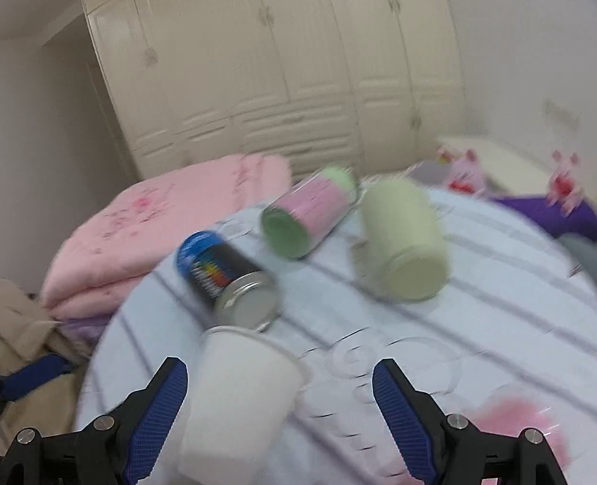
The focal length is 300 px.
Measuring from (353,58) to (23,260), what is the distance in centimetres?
282.7

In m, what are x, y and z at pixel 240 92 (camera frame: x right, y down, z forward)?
(-0.350, -0.979, 1.721)

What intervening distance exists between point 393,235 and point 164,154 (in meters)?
2.072

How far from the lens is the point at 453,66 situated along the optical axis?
1548 mm

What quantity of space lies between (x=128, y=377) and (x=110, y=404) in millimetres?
33

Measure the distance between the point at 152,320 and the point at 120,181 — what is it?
339.5 cm

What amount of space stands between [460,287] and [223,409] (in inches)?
8.93

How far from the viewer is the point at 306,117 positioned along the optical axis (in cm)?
181.5

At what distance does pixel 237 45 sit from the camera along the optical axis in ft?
5.086

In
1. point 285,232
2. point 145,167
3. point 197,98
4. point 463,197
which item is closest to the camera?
point 285,232

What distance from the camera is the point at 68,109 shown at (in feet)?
7.088

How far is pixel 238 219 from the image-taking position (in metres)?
0.439

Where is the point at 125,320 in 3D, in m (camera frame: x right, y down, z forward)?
(-0.201, 0.086, 0.296)

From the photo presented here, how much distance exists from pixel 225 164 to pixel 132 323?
1219 millimetres

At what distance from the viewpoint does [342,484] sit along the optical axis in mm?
129

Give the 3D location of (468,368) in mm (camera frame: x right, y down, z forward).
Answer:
(126, 86, 176)

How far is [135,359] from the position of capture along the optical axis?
24.1cm

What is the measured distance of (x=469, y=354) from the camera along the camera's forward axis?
186 mm

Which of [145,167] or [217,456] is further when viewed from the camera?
[145,167]

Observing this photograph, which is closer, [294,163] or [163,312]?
[163,312]

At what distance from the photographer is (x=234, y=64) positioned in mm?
1622

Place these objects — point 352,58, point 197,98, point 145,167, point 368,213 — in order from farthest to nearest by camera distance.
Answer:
point 145,167
point 197,98
point 352,58
point 368,213
